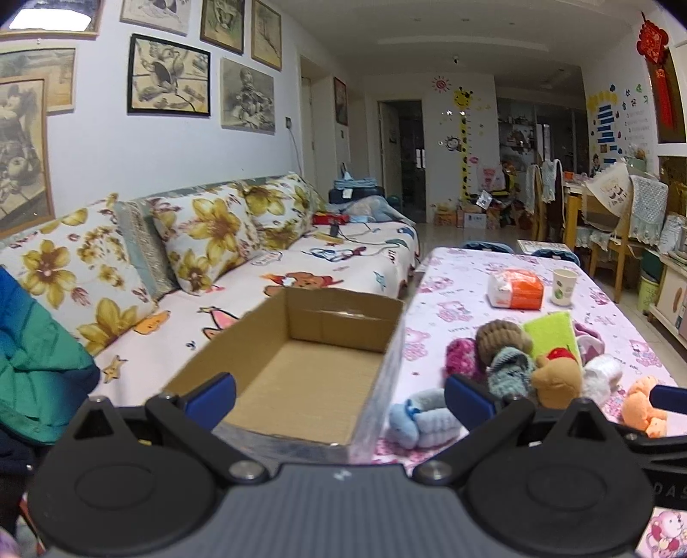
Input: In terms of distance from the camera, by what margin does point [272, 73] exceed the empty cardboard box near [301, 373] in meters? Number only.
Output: 1.23
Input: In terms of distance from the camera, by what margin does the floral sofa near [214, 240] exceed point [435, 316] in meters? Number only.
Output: 0.42
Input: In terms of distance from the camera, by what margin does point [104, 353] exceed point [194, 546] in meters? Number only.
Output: 0.58
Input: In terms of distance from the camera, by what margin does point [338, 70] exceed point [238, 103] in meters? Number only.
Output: 1.23
